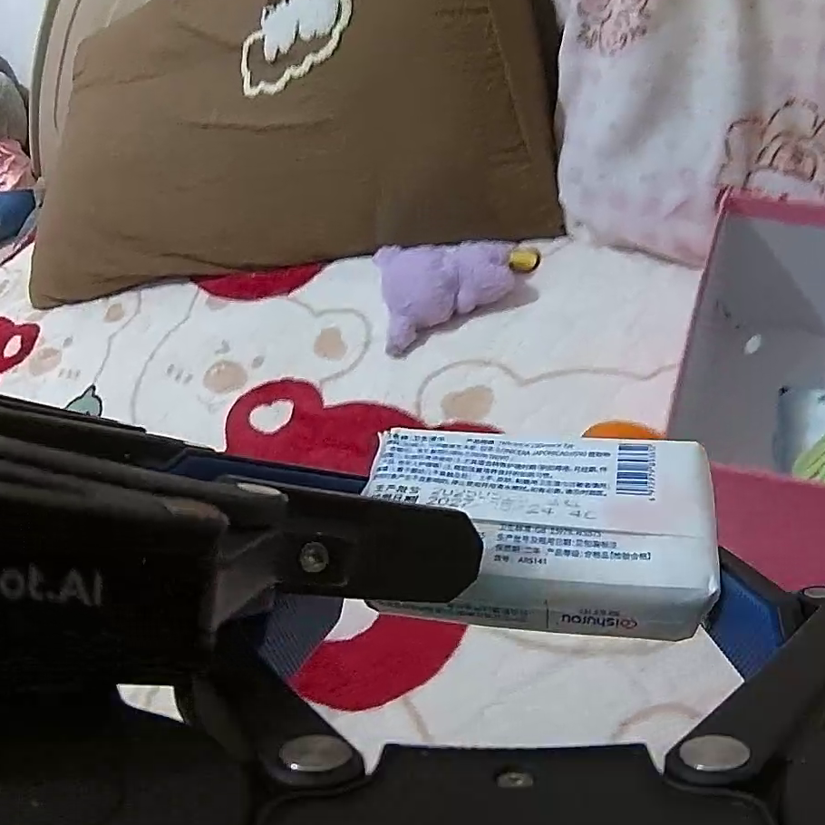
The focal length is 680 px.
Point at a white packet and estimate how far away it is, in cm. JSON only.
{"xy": [563, 540], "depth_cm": 12.0}
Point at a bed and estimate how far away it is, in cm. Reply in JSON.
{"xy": [608, 341], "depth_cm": 46.4}
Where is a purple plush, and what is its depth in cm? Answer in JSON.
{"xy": [445, 286], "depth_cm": 49.0}
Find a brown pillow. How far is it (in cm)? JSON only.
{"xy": [300, 123], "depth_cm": 52.0}
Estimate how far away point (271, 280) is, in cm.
58.5
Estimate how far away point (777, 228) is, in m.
0.38
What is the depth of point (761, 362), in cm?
43.0
